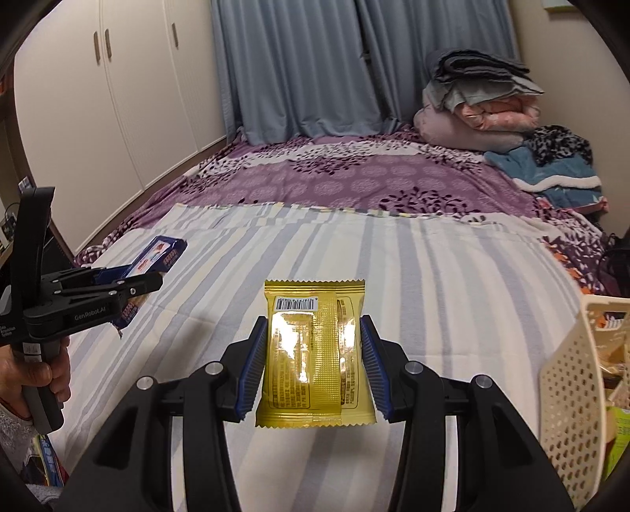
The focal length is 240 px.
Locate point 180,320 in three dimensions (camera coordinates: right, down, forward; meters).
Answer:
(-0.196, 0.088, 0.309)

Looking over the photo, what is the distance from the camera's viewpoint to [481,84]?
639 millimetres

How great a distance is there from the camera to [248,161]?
1.130 m

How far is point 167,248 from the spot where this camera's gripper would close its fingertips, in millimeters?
171

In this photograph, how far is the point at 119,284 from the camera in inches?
5.84

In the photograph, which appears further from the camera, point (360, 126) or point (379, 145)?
point (360, 126)

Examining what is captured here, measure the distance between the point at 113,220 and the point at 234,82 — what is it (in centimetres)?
107.5

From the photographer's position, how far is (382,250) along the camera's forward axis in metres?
0.381

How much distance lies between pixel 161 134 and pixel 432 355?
1294 mm

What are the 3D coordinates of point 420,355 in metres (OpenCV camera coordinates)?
(0.112, 0.100, 0.223)

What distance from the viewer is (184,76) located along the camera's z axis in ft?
2.897

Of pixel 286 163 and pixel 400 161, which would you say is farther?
pixel 286 163

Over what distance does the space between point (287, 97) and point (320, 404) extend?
1.498 metres

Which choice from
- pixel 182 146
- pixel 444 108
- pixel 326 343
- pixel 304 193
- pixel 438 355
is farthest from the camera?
pixel 182 146

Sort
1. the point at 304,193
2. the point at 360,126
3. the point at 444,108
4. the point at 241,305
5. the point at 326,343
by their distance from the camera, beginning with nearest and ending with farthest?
the point at 326,343, the point at 241,305, the point at 304,193, the point at 444,108, the point at 360,126

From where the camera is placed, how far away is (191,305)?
335 mm

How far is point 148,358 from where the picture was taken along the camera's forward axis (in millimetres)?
257

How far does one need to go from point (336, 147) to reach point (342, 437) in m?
1.169

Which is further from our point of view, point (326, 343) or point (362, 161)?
point (362, 161)

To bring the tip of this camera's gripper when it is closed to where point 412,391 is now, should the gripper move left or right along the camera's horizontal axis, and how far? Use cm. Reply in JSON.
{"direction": "right", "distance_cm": 3.0}

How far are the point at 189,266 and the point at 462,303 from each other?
0.459 metres

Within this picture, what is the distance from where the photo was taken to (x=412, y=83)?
1.026m

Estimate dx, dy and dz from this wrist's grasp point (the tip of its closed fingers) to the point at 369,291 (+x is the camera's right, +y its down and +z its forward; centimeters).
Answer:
(7.2, 0.5, 18.3)

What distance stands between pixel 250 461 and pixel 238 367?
6.65 inches

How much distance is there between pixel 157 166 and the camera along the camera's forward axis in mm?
909

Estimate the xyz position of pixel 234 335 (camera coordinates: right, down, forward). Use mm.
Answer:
(-100, 95, 281)

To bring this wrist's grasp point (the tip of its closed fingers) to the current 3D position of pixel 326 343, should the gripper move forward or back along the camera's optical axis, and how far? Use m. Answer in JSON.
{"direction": "back", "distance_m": 0.025}
